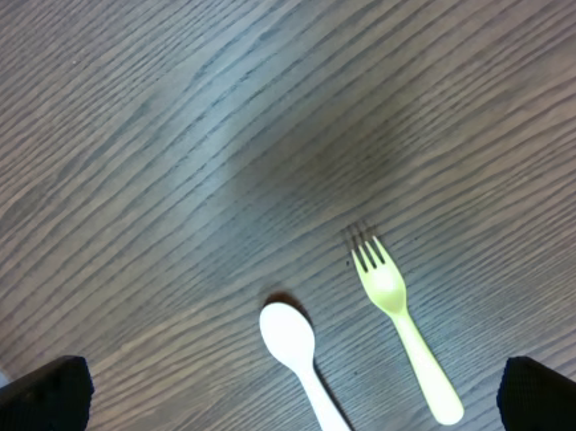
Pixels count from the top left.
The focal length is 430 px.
- Are you pointing at the white spoon at x=284, y=325 closely enough that the miss is under 48 mm? Write 1 for yes and 0 for no.
- 0
- How far is the yellow utensil at x=378, y=272 from the end effector fingertips, in mm?
- 195 mm
- If we only count the gripper's forward direction, how far is the white spoon at x=284, y=325 from the fingertips, in mm?
- 165 mm
